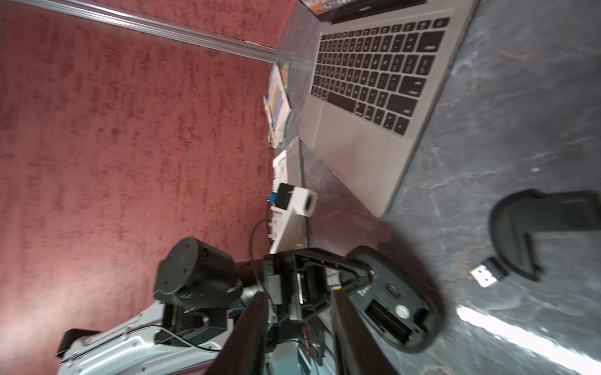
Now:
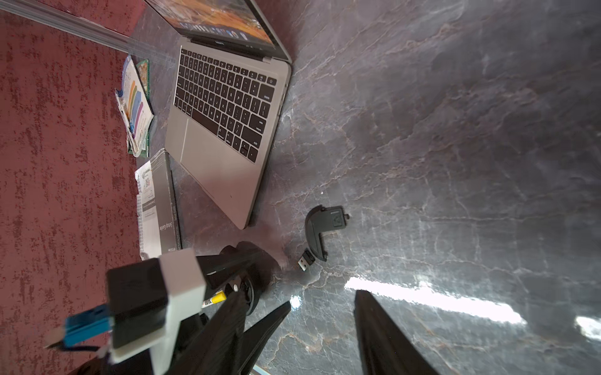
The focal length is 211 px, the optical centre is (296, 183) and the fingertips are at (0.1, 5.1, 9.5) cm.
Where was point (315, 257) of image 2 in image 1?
[510, 271]
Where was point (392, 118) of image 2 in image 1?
out of view
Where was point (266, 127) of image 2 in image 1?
[427, 86]
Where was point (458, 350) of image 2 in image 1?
out of view
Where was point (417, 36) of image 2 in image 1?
out of view
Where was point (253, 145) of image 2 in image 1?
[403, 114]
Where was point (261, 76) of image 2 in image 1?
[422, 23]
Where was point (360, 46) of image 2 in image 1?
out of view
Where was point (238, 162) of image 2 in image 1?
[380, 138]
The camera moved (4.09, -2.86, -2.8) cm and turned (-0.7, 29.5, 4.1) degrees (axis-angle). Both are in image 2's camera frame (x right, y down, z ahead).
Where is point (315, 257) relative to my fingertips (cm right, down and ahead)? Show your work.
Match in image 1: (510, 271)
Lens distortion: small
Without the rotation = (510, 271) rotated by (0.7, -29.5, -4.1) degrees = (359, 236)
Disparity in x = 359 - 315 = 44 px
Pixels from centre = 359 - 296 = 63 px
Depth = (focal length * move right - pixels from centre * move ahead) / disparity = (211 * 4.09 - 63 * (-2.8)) / 44 = (862.99 - (-176.4)) / 44 = 1039.39 / 44 = 23.6 cm
Right of the camera: about 2.1 cm
Down from the camera: about 7.8 cm
From the fingertips = (right, down, depth) - fingertips = (2.1, 7.8, 23.6) - (0.1, 5.1, 9.5) = (2.0, 2.7, 14.1) cm
Would the fingertips close on that exact spot? no
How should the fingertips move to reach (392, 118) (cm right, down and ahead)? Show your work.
Match in image 1: out of view, so can't triangulate
Depth by eye: about 18.0 cm
Right of the camera: about 8.3 cm
Down from the camera: about -5.2 cm
From the fingertips = (right, down, depth) - fingertips = (8.3, -5.2, 18.0) - (0.1, 5.1, 9.5) = (8.2, -10.3, 8.5) cm
Would the fingertips close on that exact spot? no
